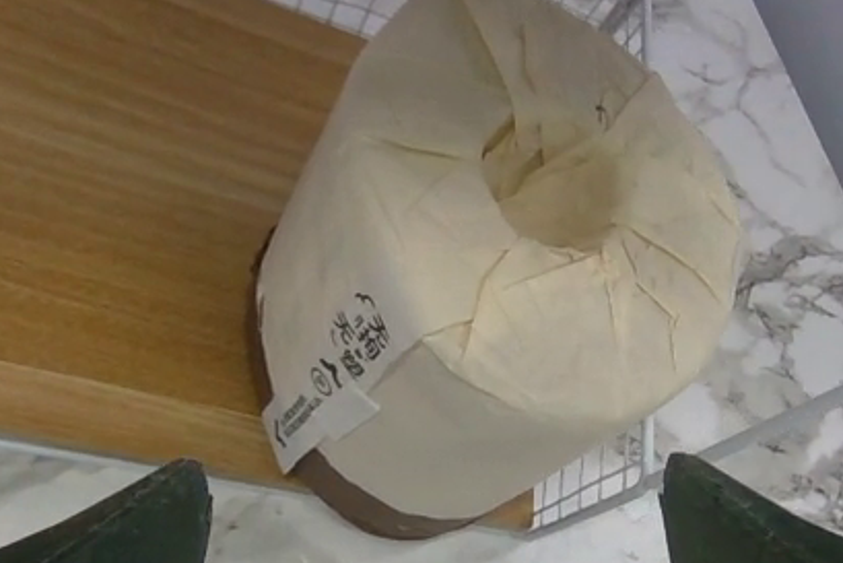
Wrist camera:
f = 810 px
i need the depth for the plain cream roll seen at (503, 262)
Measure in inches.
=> 6.7 in
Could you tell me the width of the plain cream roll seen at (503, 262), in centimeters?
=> 10.2 cm
